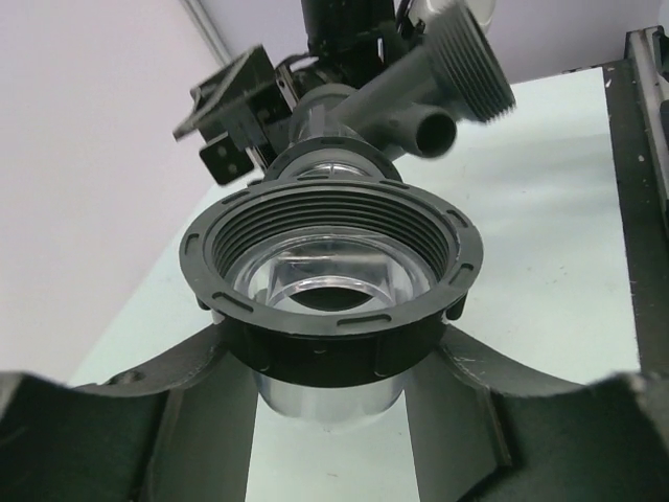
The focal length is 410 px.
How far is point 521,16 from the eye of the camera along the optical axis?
63.5cm

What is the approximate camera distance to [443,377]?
0.290ft

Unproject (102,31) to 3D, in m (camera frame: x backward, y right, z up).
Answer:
(-0.649, -0.370, 0.350)

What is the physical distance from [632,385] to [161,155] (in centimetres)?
80.0

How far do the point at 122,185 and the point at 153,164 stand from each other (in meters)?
0.07

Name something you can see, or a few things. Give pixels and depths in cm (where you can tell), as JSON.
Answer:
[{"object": "black ring nut", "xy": [329, 282]}, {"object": "dark grey T-shaped fitting", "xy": [418, 94], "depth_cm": 22.2}, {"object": "clear light-grey connector", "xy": [332, 392]}]

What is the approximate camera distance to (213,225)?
0.12 meters

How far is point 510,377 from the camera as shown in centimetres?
8.4

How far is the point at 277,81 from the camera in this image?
0.914 feet

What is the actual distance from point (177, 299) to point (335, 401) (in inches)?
22.37

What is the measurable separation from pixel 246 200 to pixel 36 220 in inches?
22.88

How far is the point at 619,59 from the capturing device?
636 millimetres

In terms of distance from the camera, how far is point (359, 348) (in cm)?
8.3

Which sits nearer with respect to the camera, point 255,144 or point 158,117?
point 255,144

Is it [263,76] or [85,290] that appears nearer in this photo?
[263,76]

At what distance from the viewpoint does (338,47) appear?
30.3 centimetres

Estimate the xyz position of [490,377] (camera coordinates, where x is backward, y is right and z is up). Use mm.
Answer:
(-84, 31, -25)

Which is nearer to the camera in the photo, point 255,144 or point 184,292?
point 255,144
